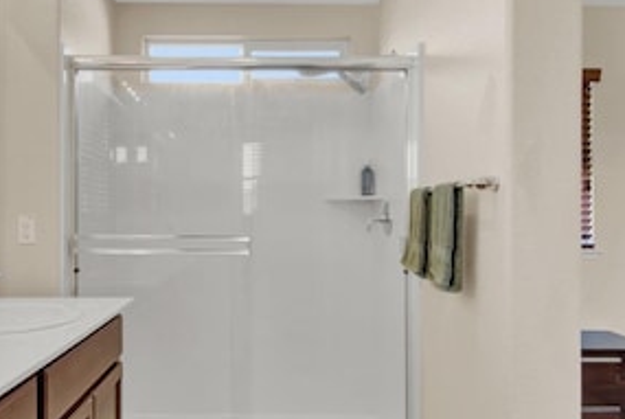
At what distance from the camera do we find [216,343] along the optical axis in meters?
2.95

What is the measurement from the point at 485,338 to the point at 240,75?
1.70m

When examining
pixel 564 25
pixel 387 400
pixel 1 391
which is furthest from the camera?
pixel 387 400

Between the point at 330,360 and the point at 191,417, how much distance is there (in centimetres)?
77

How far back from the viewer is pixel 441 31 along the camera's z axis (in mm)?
2392

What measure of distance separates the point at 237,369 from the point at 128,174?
44.3 inches

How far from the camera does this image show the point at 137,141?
2.87 meters

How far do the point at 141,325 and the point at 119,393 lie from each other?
784 millimetres

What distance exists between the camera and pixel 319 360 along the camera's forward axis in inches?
123

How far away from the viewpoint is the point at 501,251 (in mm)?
1805

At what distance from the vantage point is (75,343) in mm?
1604

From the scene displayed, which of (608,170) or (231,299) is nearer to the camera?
(231,299)

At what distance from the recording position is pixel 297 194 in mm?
3044

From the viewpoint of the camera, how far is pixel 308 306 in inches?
124

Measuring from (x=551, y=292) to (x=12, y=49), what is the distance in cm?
226

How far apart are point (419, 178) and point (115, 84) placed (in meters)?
1.52

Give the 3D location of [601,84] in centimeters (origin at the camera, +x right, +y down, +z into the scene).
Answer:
(171, -75, 375)

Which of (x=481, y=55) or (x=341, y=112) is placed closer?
(x=481, y=55)

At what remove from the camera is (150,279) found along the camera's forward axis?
286 centimetres

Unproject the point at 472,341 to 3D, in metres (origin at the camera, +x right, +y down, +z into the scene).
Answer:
(0.53, 0.45, 2.05)

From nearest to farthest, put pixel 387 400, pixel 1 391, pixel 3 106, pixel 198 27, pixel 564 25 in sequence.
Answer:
pixel 1 391, pixel 564 25, pixel 3 106, pixel 387 400, pixel 198 27

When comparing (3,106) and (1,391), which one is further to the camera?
(3,106)

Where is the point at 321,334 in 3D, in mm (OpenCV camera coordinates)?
(31, 667, 3130)
